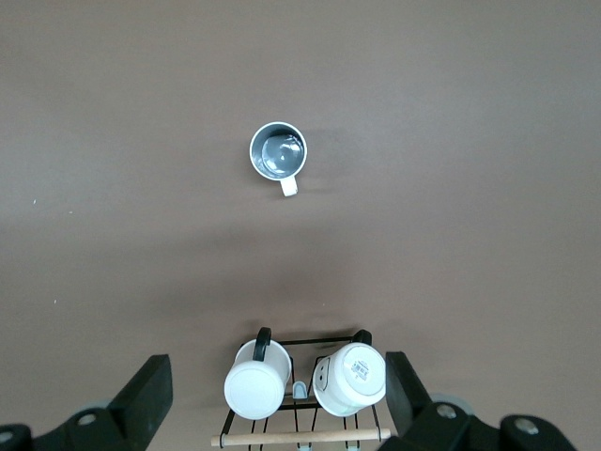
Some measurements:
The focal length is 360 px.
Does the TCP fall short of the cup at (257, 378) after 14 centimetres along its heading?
yes
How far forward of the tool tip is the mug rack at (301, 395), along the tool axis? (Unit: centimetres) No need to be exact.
To be level with the mug rack at (301, 395), the gripper must still advance 34 centimetres.
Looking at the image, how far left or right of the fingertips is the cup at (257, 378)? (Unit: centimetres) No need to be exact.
The lateral shift required before the jaws line up with the cup at (257, 378) is 5 centimetres left.
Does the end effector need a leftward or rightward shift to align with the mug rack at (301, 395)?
To bring the tool in line with the mug rack at (301, 395), nudge it right.
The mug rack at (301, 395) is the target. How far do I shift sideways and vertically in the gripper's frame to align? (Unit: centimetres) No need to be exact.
The sideways and vertical offset from the gripper's axis to the mug rack at (301, 395) is 1 centimetre right and 23 centimetres down.
